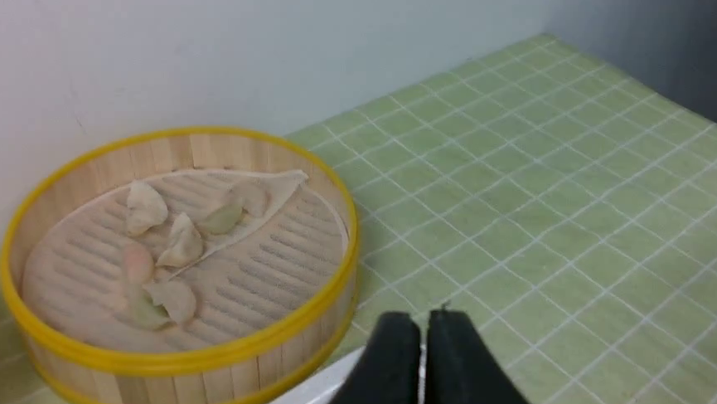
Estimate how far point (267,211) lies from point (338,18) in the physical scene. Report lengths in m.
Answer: Roughly 0.23 meters.
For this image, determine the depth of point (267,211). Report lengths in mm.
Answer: Roughly 638 millimeters.
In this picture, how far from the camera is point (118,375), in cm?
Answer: Roughly 49 centimeters.
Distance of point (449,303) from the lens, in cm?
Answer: Roughly 62 centimeters.
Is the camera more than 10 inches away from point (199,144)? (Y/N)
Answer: Y.
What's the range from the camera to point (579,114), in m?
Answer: Roughly 0.85 meters.
